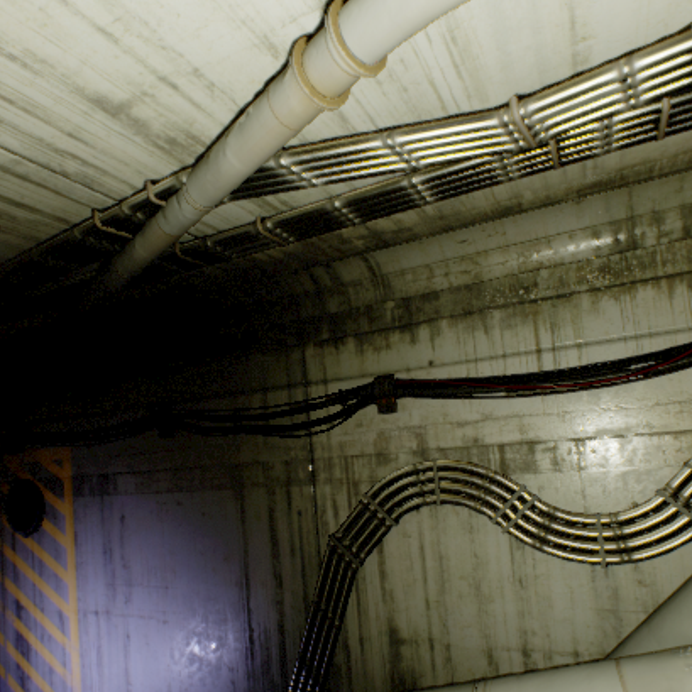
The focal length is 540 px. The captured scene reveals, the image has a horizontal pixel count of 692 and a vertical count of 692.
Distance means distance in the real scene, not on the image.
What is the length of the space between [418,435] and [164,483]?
343cm

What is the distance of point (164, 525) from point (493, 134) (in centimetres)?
577

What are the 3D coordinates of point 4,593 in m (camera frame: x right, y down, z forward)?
(-5.26, 3.81, 7.79)

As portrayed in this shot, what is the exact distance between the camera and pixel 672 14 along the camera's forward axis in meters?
2.76

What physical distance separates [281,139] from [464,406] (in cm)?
324

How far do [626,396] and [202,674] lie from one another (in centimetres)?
562

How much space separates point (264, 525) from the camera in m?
6.02

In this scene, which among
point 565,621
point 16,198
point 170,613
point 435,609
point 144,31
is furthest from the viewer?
point 170,613

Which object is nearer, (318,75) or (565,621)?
(318,75)

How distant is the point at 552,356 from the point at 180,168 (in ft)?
11.4

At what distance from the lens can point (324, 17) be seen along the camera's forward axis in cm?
254

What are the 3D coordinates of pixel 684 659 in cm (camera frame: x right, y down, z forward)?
(218, 203, 337)

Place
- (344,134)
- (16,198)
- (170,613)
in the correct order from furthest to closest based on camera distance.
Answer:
(170,613) → (16,198) → (344,134)

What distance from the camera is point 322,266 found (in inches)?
224

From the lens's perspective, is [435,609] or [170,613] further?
[170,613]

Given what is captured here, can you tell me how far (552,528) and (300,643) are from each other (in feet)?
9.86

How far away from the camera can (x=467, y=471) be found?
16.7ft

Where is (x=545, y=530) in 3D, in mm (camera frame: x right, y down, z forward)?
(1777, 1664, 4737)

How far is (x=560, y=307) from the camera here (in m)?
5.03

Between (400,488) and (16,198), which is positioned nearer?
(16,198)

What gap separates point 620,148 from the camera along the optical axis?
3702mm

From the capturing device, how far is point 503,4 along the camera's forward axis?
2585 millimetres

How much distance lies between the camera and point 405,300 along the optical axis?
5.67 meters
